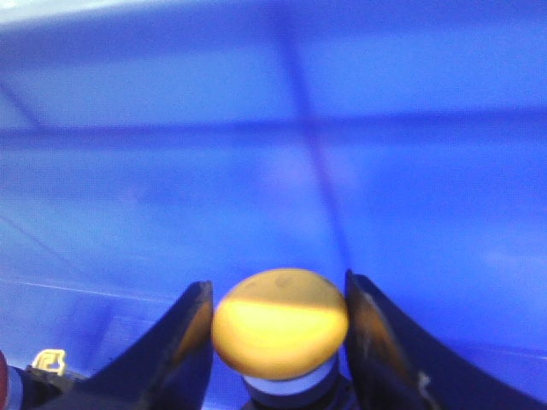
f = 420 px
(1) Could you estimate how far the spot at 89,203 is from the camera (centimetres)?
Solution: 14.9 centimetres from the camera.
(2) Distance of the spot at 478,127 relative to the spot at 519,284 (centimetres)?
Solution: 7.2 centimetres
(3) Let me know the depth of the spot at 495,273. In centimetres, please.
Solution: Looks like 12.7 centimetres.
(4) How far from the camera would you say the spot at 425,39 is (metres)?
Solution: 0.068 metres or so.
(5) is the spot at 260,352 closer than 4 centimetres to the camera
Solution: No.
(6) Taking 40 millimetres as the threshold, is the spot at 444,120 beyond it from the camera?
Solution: Yes.
